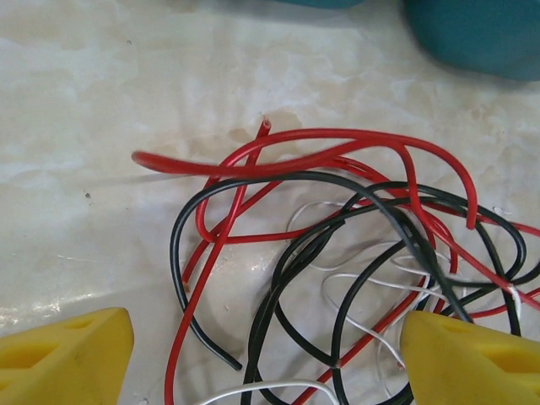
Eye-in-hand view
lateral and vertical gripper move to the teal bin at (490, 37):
12.4 cm right / 7.6 cm up
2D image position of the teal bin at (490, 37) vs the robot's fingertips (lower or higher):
higher
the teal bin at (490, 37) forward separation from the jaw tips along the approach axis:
13.7 cm
